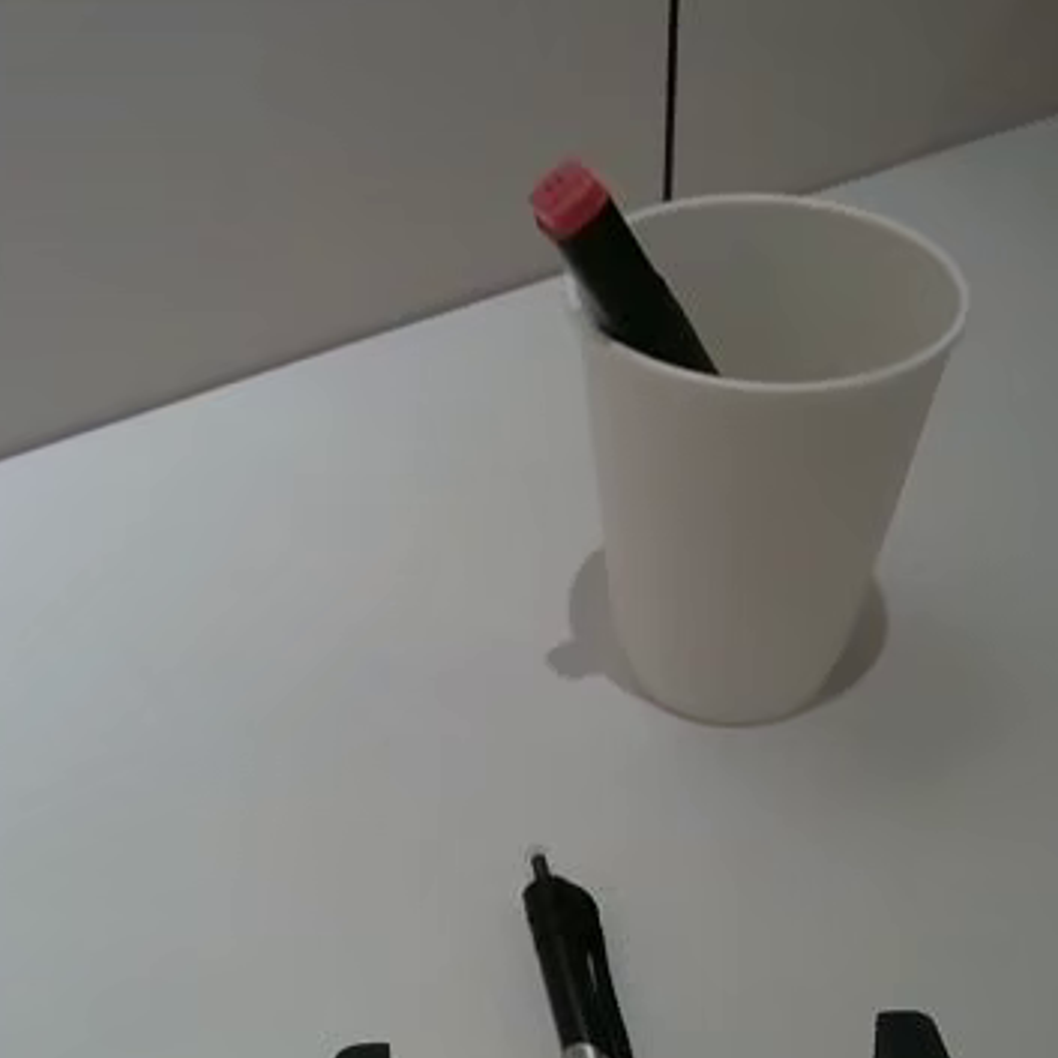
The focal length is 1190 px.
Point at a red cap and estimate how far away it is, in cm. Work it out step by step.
Location: (570, 199)
Edges: (540, 226), (591, 175)
Apparent size = sqrt((591 - 540)**2 + (226 - 175)**2) = 72 px
True size ~ 1.3 cm
Depth = focal length * true size / apparent size = 1190 * 1.3 / 72 = 21.5 cm
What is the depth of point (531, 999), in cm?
26.5
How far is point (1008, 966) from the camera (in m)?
0.276
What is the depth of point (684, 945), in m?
0.275
